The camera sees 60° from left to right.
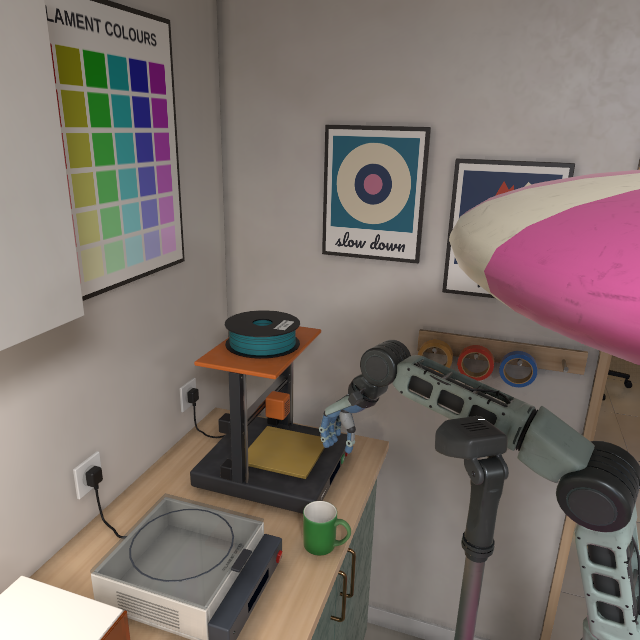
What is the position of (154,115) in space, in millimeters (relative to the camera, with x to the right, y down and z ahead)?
(-414, -512, 1376)

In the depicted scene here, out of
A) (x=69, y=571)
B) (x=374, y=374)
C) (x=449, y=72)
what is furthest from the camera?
(x=449, y=72)

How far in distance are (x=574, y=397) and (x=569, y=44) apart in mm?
956

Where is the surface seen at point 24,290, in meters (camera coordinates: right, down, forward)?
(-0.410, -0.041, 0.763)

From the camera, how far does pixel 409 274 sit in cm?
166.7

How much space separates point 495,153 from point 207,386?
1149 mm

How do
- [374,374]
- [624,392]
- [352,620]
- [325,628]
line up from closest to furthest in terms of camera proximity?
[374,374] → [325,628] → [352,620] → [624,392]

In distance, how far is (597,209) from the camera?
38.5 centimetres

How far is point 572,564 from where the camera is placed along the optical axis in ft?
8.043

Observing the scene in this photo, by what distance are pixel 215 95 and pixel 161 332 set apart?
0.736 meters

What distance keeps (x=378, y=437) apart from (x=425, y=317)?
467 mm

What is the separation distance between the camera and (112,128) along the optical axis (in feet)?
4.066

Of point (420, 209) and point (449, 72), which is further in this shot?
point (420, 209)

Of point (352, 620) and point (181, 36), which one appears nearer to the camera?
point (181, 36)

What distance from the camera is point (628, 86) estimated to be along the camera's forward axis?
134.4cm

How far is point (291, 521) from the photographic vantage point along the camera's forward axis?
138.0cm

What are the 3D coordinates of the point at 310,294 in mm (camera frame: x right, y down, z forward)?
(-31, -83, 1795)

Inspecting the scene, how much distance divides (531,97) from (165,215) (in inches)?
39.61

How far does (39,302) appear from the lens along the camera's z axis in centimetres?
79.1

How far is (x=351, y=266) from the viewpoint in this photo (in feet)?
5.642

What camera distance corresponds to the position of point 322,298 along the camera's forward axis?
1.786 metres

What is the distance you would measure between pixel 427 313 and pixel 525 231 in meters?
1.304

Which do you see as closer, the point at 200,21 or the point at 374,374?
the point at 374,374
